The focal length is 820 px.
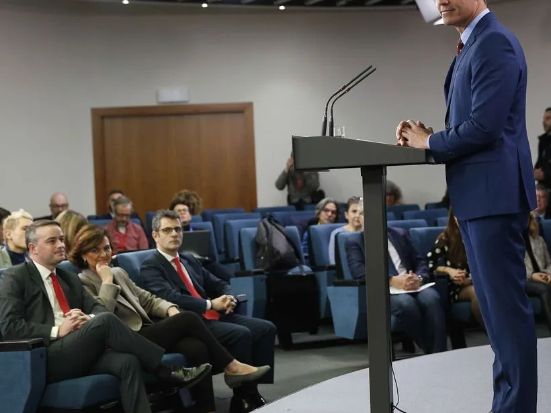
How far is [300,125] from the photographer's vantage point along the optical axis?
10.1m

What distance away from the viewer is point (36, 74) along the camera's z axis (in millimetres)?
9387

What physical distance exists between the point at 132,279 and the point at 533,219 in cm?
266

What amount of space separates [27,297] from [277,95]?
7.05 m

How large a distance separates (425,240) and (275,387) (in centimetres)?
151

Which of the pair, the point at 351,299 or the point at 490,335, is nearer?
the point at 490,335

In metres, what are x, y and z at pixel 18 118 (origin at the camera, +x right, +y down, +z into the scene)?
(-2.94, -1.01, 9.32)

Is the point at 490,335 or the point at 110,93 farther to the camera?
the point at 110,93

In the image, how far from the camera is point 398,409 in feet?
7.65

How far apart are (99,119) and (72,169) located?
688mm

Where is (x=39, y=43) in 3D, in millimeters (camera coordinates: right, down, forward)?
(-2715, -1882, 9388)

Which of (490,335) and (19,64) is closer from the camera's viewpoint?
(490,335)

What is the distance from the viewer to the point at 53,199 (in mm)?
8502

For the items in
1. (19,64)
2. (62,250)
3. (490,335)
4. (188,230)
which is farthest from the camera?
(19,64)

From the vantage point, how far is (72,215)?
13.2ft

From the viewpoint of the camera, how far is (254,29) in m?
10.0

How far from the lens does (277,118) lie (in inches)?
397

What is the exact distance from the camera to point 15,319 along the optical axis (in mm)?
3237

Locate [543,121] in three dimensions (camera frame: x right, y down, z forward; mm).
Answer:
(2871, -913, 8780)

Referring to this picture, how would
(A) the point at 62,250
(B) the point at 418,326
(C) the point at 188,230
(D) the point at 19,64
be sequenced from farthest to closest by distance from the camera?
(D) the point at 19,64
(C) the point at 188,230
(B) the point at 418,326
(A) the point at 62,250

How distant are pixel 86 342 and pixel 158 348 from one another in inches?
12.2

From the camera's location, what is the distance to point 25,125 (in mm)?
9355

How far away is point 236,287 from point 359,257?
0.88 m
